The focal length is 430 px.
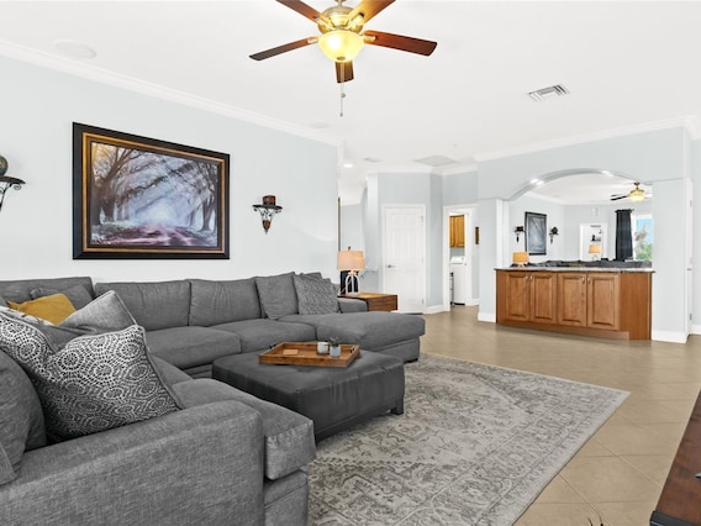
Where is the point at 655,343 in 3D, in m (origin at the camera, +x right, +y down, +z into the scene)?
(3.65, 0.97, 5.11)

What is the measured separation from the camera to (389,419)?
281 cm

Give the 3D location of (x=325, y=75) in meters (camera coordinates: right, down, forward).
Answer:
(-0.23, -1.68, 3.88)

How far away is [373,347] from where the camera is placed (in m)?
3.82

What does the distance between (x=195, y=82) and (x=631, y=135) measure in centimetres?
521

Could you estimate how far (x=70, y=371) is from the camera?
116 cm

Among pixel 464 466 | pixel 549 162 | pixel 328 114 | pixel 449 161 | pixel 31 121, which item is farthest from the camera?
pixel 449 161

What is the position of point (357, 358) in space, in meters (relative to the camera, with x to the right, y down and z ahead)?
(0.04, 0.62, 2.80)

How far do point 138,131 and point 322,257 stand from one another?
8.42ft

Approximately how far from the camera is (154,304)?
12.0 feet

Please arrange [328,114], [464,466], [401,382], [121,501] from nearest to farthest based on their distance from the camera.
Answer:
[121,501] < [464,466] < [401,382] < [328,114]

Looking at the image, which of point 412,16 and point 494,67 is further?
point 494,67

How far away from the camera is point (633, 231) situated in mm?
11674

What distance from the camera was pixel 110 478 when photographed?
42.5 inches

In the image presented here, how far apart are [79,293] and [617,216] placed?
41.8ft

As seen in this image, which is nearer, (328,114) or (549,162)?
(328,114)

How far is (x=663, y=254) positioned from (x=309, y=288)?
4.39m

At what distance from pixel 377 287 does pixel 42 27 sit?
19.5 feet

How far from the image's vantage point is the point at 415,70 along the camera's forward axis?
379 cm

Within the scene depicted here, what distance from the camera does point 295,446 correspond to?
152 cm

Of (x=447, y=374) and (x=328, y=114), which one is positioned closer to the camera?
(x=447, y=374)

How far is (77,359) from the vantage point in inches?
46.1

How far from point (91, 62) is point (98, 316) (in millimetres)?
2956
